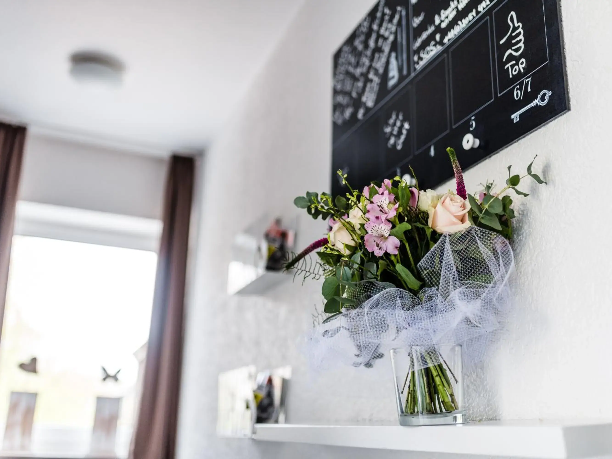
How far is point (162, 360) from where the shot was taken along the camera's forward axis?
10.1ft

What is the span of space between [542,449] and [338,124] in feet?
3.99

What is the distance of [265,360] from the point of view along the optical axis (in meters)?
2.05

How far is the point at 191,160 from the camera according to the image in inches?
138

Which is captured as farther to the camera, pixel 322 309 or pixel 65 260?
pixel 65 260

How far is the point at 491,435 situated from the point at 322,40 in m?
1.54

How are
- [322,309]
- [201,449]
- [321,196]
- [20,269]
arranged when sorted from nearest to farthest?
[321,196]
[322,309]
[201,449]
[20,269]

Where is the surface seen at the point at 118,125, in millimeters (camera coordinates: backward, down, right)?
(-3202, -550, -991)

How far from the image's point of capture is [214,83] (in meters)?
2.78

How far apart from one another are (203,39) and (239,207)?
2.34ft

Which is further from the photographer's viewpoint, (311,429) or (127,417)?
(127,417)

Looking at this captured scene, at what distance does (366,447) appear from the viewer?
1.01 metres

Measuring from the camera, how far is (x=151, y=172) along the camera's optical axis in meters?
3.49

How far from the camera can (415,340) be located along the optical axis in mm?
937

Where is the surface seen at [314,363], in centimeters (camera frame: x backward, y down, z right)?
(-106, 23, 2)

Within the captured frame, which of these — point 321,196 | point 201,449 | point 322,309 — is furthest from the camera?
point 201,449

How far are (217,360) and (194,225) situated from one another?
1025mm

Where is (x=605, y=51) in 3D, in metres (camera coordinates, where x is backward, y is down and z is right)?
(-0.88, -0.26, 0.44)

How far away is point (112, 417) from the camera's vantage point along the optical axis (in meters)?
3.12

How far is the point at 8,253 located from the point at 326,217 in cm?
228

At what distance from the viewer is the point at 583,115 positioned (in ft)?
2.96

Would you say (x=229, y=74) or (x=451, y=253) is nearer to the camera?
(x=451, y=253)

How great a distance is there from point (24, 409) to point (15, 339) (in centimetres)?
35
